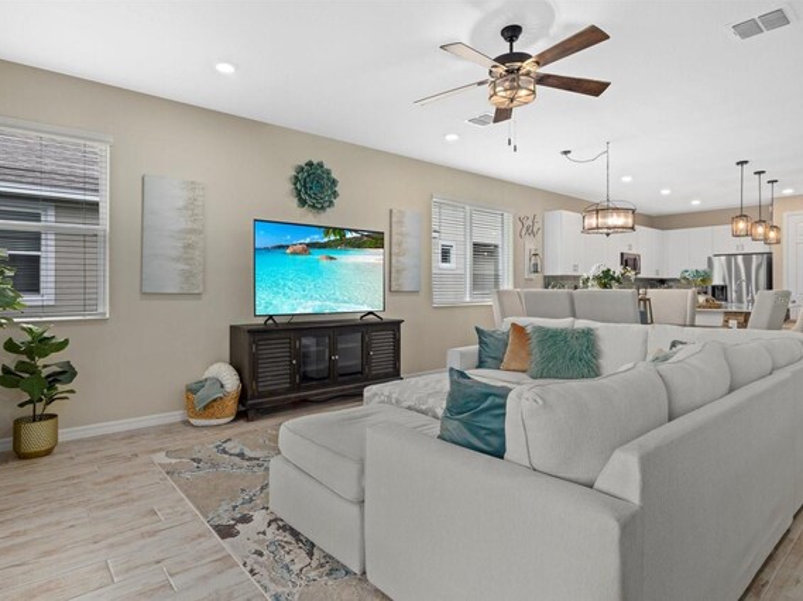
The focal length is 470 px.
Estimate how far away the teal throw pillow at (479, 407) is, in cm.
148.0
